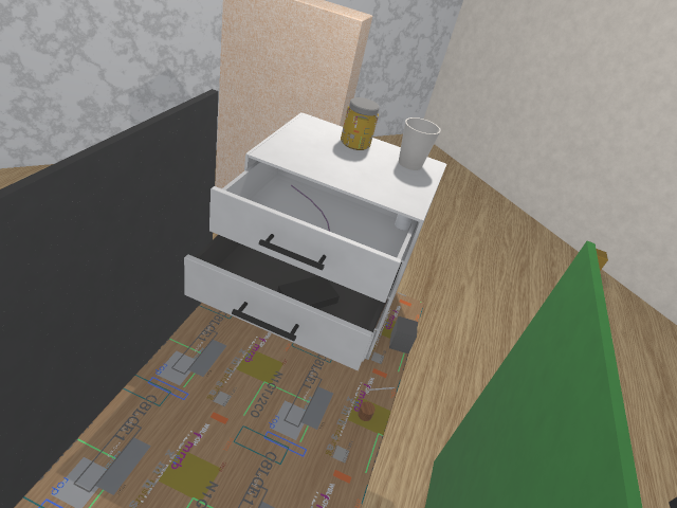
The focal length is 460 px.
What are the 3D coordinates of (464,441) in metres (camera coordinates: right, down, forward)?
(0.409, 0.608, 1.480)

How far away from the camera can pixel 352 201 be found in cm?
109.3

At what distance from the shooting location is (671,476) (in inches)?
77.89

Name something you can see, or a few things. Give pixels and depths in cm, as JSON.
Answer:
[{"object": "block", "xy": [403, 334], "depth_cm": 117.0}, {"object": "box", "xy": [311, 292], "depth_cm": 95.2}, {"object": "cup", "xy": [417, 142], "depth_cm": 99.9}, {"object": "jar", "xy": [360, 123], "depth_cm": 102.3}]

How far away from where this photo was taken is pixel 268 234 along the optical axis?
85.6 cm

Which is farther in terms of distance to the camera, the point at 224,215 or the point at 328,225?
the point at 328,225

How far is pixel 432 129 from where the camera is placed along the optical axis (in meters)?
1.040

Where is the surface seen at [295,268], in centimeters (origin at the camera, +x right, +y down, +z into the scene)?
(-9.7, 3.2, 103.4)

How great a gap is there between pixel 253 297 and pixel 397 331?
46.2 cm

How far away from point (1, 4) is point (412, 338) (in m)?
2.526

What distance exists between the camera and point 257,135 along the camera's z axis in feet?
7.161

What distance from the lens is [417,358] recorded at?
2199 millimetres

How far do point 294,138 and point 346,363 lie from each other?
0.524 m

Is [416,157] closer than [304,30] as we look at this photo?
Yes

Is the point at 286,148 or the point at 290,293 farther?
the point at 286,148

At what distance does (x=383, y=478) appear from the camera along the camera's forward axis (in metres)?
1.713

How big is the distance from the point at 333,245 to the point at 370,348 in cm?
42.1

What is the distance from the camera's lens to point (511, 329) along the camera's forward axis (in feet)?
8.175
